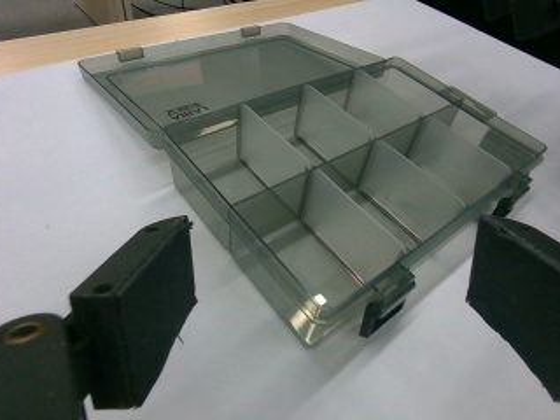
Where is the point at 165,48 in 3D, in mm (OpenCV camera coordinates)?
(-98, -139, 332)

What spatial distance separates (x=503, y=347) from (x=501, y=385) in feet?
0.07

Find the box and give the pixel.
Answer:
(326, 175)

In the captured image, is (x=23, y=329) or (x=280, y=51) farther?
(x=280, y=51)

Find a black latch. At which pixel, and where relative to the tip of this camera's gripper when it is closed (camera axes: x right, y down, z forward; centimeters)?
(385, 303), offset (2.8, 3.1, 4.3)

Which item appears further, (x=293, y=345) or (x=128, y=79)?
(x=128, y=79)

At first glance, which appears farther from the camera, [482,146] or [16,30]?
[16,30]

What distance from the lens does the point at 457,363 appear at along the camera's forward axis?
173 mm

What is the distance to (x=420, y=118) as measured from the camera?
233 mm

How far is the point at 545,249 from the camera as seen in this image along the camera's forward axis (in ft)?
0.24

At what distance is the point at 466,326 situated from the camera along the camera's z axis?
187mm

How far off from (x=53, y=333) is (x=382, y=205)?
19.8 centimetres

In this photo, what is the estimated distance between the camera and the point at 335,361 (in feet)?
0.55

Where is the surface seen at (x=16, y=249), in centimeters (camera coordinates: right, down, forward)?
(-12.7, 1.9, 19.1)

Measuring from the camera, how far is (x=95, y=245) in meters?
0.20

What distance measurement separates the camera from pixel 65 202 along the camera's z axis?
21.4 centimetres

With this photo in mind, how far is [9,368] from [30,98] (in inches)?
10.69

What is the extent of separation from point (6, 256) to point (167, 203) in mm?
78

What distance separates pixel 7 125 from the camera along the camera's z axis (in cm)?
25.0
